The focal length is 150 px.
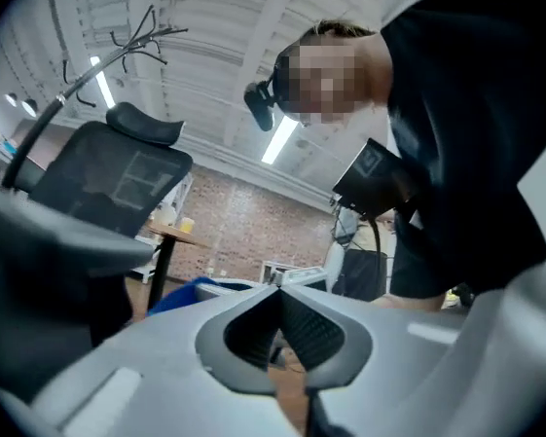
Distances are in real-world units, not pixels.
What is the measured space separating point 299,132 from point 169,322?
268.5cm

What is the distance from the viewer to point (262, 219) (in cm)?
301.6

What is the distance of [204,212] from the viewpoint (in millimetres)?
2607

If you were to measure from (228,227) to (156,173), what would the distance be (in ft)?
7.950

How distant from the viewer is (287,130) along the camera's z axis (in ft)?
5.576

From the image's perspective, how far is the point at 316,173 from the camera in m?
3.048

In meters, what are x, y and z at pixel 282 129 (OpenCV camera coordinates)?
(0.127, -1.144, 1.700)

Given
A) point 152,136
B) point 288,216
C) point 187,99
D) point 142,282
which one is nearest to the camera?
point 152,136

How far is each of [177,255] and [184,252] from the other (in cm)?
13.0

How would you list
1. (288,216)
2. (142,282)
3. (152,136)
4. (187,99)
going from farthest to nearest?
(288,216)
(187,99)
(142,282)
(152,136)

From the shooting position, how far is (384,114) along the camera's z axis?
4.623 ft

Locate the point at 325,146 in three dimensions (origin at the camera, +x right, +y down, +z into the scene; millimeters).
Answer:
(931, -1264, 2326)

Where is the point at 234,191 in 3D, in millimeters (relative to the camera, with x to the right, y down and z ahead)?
(-807, -561, 2938)

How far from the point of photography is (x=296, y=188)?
3330 millimetres

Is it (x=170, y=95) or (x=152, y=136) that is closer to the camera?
(x=152, y=136)

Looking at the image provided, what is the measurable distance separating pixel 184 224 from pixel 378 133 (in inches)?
108.93

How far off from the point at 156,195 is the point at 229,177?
9.177 ft

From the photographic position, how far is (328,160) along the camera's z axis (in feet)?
8.525

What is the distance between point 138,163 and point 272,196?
9.668ft

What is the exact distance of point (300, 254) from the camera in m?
3.154

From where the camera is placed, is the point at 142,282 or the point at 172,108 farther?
the point at 172,108

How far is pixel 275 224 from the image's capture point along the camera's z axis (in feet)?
10.187

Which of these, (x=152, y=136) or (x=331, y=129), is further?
(x=331, y=129)
